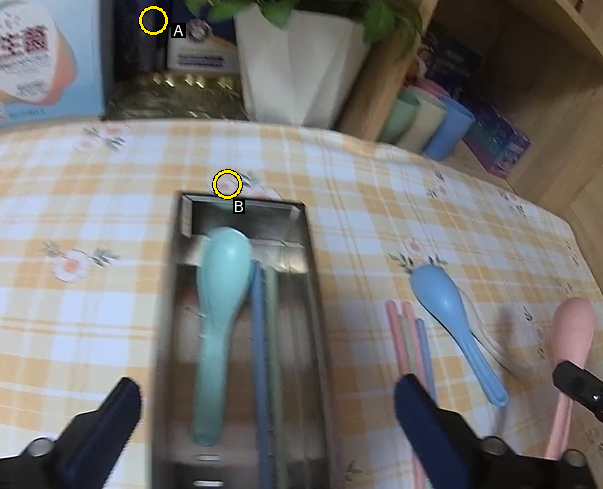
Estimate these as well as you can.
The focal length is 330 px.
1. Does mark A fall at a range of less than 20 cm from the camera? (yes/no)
No.
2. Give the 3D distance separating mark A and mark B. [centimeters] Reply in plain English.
Looks like 36.4 cm.
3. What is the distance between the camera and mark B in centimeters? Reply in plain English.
Close to 30.7 cm.
